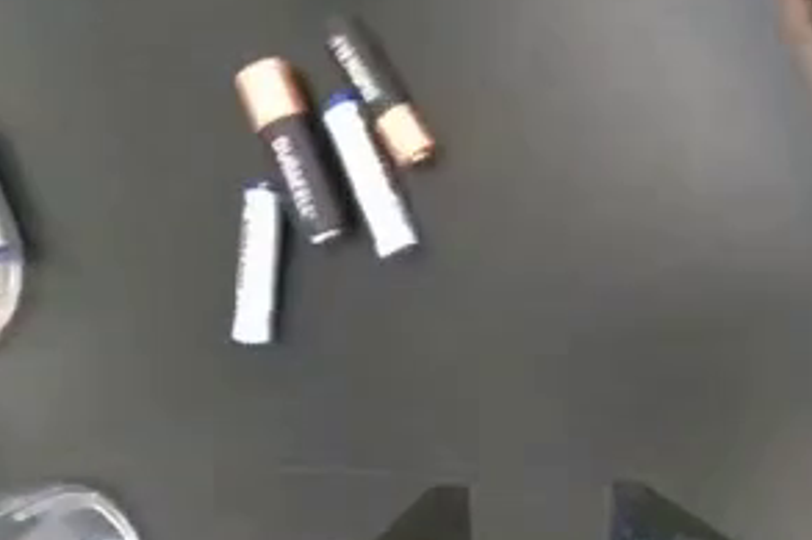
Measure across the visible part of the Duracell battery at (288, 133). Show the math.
True size ≈ 5.1 cm
Edge pixels: (256, 61), (334, 236)
Size in pixels = √((334 − 256)² + (236 − 61)²) = 192 px
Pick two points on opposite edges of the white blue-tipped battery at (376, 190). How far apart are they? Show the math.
True size ≈ 4.5 cm
Edge pixels: (336, 94), (401, 250)
Size in pixels = √((401 − 336)² + (250 − 94)²) = 169 px
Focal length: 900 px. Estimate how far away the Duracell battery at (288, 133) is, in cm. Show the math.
Distance from the camera = focal length × true size ÷ size in pixels = 900 × 5.1 ÷ 192 = 23.9 cm
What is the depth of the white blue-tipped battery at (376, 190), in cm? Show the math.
Distance from the camera = focal length × true size ÷ size in pixels = 900 × 4.5 ÷ 169 = 24.0 cm
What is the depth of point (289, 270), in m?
0.252
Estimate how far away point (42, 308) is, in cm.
27.7
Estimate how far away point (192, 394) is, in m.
0.265
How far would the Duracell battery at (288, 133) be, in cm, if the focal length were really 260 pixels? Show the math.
Distance from the camera = focal length × true size ÷ size in pixels = 260 × 5.1 ÷ 192 = 6.9 cm
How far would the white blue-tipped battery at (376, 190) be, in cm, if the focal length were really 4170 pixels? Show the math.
Distance from the camera = focal length × true size ÷ size in pixels = 4170 × 4.5 ÷ 169 = 111.0 cm
